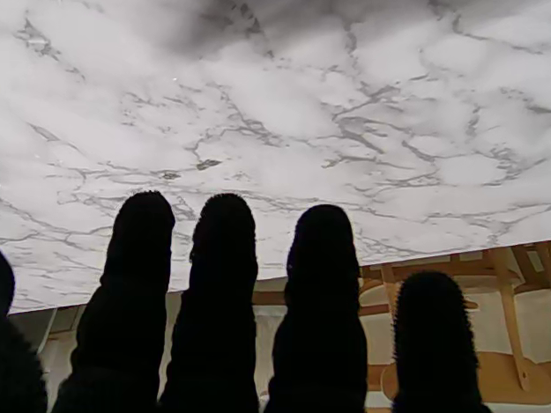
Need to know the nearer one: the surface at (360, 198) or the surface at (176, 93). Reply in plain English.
The surface at (176, 93) is nearer.

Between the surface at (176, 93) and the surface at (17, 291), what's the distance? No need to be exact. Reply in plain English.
I get 48 cm.

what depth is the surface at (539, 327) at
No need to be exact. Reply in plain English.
It's about 60 cm away.

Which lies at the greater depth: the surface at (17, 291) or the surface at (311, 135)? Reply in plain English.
My answer is the surface at (17, 291).

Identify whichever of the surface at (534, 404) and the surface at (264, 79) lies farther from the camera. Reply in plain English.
The farther one is the surface at (534, 404).

